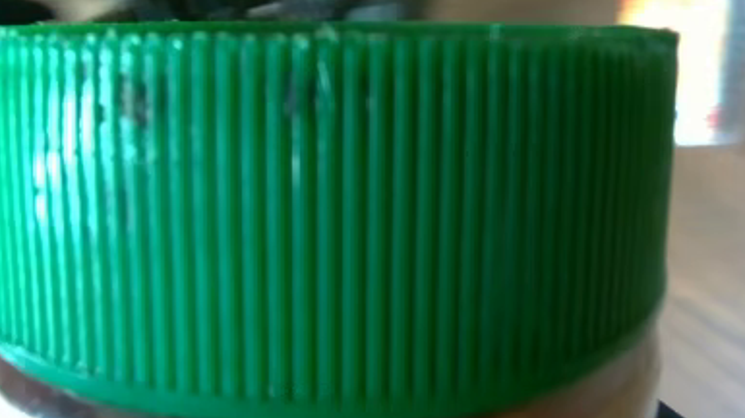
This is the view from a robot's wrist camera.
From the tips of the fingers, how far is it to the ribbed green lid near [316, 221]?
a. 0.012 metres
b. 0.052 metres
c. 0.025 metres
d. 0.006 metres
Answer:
b
